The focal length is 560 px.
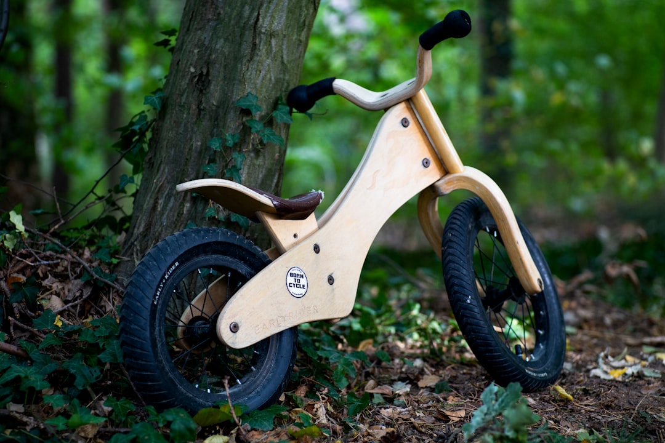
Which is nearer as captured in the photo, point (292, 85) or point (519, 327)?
point (292, 85)

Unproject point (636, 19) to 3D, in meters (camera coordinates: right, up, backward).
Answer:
(6.25, 4.14, -11.59)

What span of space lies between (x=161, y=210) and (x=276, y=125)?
2.21 ft

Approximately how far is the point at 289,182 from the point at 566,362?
8.27 meters

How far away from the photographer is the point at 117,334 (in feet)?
7.07

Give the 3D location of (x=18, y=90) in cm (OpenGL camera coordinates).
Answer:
(-283, 118, -508)

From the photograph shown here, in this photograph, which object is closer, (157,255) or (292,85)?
(157,255)

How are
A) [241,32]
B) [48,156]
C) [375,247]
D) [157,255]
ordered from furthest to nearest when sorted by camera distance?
[48,156]
[375,247]
[241,32]
[157,255]

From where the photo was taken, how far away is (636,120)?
44.8 ft

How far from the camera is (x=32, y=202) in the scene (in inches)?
221

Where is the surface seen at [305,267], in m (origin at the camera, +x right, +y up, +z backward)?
(-0.11, -0.19, -2.26)

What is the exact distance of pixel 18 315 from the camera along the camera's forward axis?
227 centimetres

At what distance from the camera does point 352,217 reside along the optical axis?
96.0 inches

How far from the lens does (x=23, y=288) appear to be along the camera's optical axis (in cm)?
229

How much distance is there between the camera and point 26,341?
2145mm

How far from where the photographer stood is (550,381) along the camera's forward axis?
8.67 ft

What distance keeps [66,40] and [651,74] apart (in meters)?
11.8

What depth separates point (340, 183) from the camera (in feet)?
33.8

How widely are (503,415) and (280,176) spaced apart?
4.86 ft

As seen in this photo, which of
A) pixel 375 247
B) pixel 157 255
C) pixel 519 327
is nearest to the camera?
pixel 157 255

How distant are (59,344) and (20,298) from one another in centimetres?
27

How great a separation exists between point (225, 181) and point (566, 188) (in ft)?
34.7
